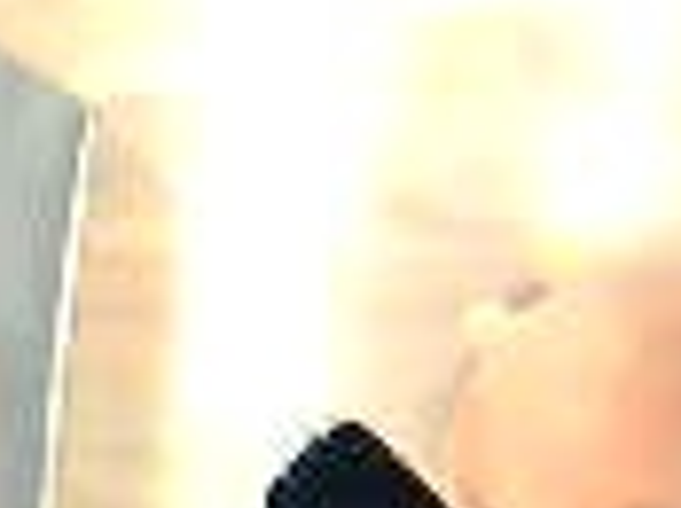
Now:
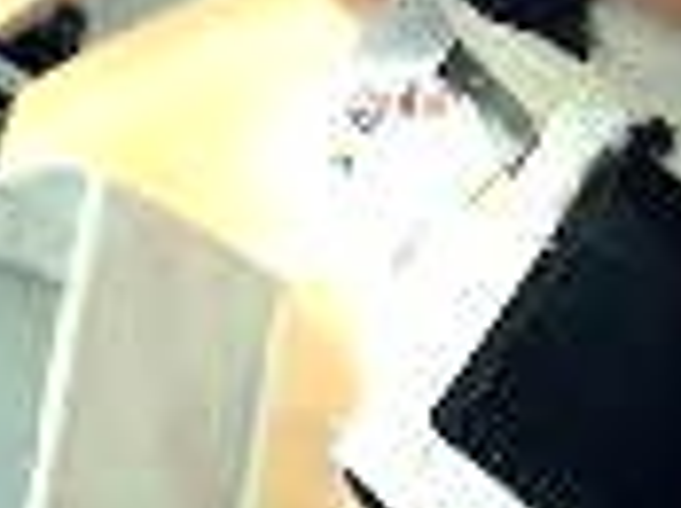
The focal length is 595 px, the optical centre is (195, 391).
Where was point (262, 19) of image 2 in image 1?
out of view
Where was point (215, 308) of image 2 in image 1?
out of view
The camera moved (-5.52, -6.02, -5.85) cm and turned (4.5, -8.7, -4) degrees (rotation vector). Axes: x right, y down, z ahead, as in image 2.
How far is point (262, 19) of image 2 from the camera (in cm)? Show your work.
Same point in image 1: out of view, so can't triangulate
Depth by eye ≈ 43.6 cm
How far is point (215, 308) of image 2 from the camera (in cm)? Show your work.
Same point in image 1: out of view, so can't triangulate
Depth by eye ≈ 32.2 cm
